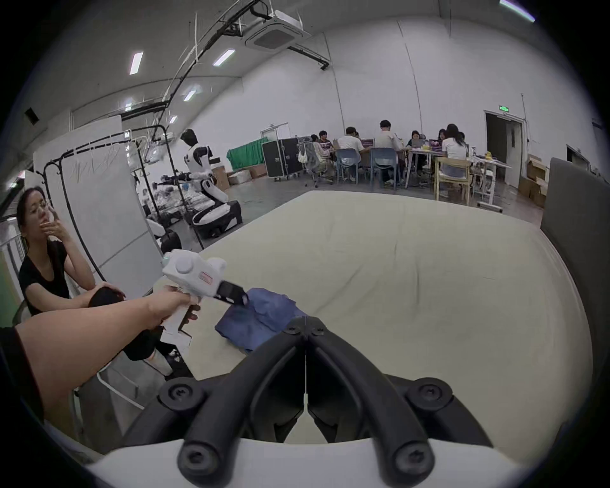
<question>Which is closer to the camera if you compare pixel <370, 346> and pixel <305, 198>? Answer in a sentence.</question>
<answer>Pixel <370, 346> is closest.</answer>
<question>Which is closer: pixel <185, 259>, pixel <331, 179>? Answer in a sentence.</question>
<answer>Pixel <185, 259> is closest.</answer>
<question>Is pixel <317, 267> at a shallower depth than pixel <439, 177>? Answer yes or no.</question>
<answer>Yes.</answer>
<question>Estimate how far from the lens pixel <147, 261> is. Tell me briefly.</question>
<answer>1.31 metres, roughly.</answer>
